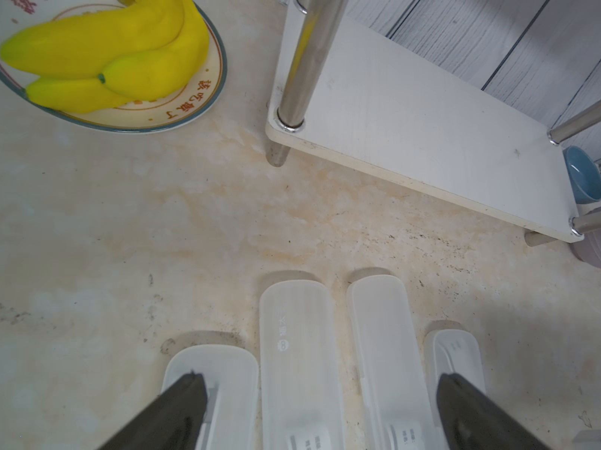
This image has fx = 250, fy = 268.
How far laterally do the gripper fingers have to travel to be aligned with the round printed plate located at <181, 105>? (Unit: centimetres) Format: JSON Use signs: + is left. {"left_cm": 13.8}
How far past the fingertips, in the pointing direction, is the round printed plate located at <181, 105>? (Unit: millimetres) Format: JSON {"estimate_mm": 231}
